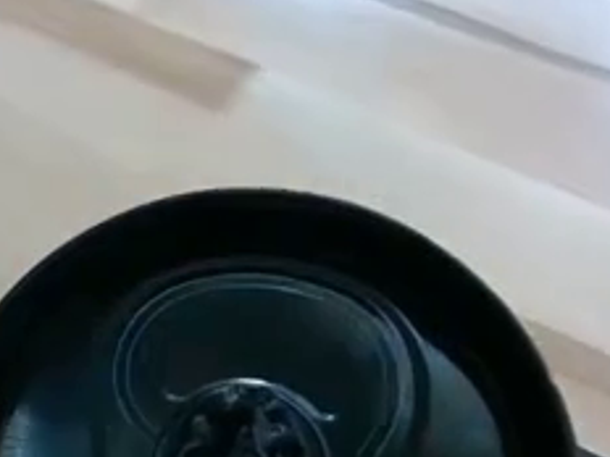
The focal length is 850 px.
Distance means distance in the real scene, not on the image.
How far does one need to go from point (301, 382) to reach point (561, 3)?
25.8 cm

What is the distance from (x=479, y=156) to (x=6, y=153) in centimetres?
14.7

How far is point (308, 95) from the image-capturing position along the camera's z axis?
0.280m

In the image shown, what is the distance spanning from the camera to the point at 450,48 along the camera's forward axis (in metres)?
0.292

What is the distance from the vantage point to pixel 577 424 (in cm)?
22.7

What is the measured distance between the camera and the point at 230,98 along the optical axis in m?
0.279

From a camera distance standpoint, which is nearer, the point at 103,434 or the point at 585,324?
the point at 103,434

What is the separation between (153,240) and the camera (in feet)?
0.261

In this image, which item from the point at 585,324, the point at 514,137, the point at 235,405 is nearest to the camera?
the point at 235,405

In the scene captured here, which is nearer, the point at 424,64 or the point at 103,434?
the point at 103,434

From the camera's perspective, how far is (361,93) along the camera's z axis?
28.1cm

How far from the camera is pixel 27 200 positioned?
256 mm

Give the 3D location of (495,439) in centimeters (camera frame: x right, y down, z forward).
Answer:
(1.7, 1.9, 7.8)

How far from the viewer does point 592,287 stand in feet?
0.816

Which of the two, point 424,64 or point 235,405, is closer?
point 235,405

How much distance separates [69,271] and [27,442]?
1.6cm

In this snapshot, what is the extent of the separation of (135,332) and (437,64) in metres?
0.228

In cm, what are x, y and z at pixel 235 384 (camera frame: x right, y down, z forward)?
(-0.6, 1.3, 7.2)

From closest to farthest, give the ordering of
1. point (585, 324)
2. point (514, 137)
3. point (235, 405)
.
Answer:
1. point (235, 405)
2. point (585, 324)
3. point (514, 137)

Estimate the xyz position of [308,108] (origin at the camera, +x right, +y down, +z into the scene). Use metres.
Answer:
(0.000, -0.037, 0.277)

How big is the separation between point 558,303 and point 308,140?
0.087 metres

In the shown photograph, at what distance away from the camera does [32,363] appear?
7.5cm
